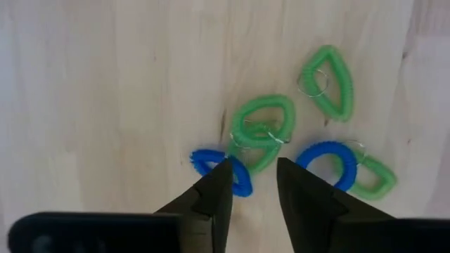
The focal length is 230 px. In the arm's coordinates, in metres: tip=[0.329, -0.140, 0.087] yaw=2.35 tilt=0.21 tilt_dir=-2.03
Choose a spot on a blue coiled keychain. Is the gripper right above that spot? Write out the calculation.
Blue coiled keychain: at (241, 176)
Where the gripper would land: (246, 138)
Error right in the image ≈ -0.004 m
Error up in the image ≈ -0.031 m
Image right, in the arm's axes = (cos(yaw), sin(yaw)) = (cos(2.35), sin(2.35)) = (-0.703, 0.711)
Image up, in the arm's axes = (-sin(yaw), cos(yaw)) = (-0.711, -0.703)
Move = error right * image right + error up * image up = -0.004 * (-0.703, 0.711) + (-0.031) * (-0.711, -0.703) = (0.025, 0.019) m
New position = tip + move = (0.329, -0.140) + (0.025, 0.019) = (0.354, -0.121) m
Distance to move = sqrt(0.025^2 + 0.019^2) = 0.031 m
Lined up (within 0.02 m)? 0.031 >= 0.02, so no
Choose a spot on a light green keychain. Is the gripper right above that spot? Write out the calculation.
Light green keychain: at (264, 123)
Where the gripper would land: (246, 138)
Error right in the image ≈ 0.015 m
Error up in the image ≈ 0.012 m
Image right, in the arm's axes = (cos(yaw), sin(yaw)) = (cos(2.35), sin(2.35)) = (-0.703, 0.711)
Image up, in the arm's axes = (-sin(yaw), cos(yaw)) = (-0.711, -0.703)
Move = error right * image right + error up * image up = 0.015 * (-0.703, 0.711) + 0.012 * (-0.711, -0.703) = (-0.019, 0.002) m
New position = tip + move = (0.329, -0.140) + (-0.019, 0.002) = (0.310, -0.138) m
Distance to move = sqrt((-0.019)^2 + 0.002^2) = 0.019 m
Lined up (within 0.02 m)? 0.019 < 0.02, so yes
